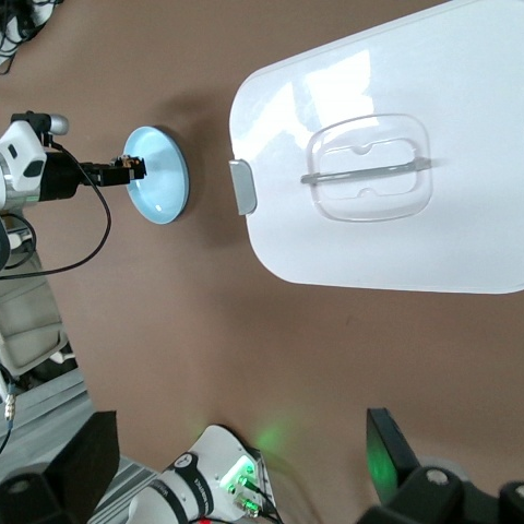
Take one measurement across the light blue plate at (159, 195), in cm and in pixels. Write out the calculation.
Actual span ≈ 18.0 cm
Opposite edges: (152, 128), (162, 222)
Span in the image = √((162 − 152)² + (222 − 128)²) = 95 px
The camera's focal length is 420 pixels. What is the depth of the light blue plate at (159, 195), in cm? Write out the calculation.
Depth = focal length × actual span / span in the image = 420 × 18.0 / 95 = 79.6 cm
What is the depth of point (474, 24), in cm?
31.1
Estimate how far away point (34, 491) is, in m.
0.10
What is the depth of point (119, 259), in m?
1.01
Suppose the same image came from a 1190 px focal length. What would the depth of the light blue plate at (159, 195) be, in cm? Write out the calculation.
Depth = focal length × actual span / span in the image = 1190 × 18.0 / 95 = 225.5 cm
